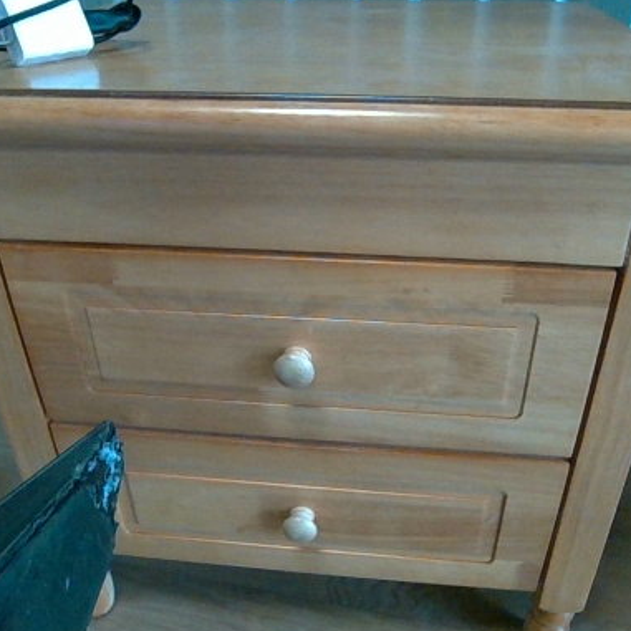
* **fingertips → the pale round knob @ (x=293, y=368):** 12.1 inches.
* **vertical error from the gripper's centerline to the charger @ (x=45, y=28), wrist view:** 0.4 inches up.
* **the charger @ (x=45, y=28) left-right offset relative to the gripper:** 6.9 inches to the left.
* **forward distance from the fingertips along the tool axis to the charger @ (x=45, y=28):** 13.3 inches.
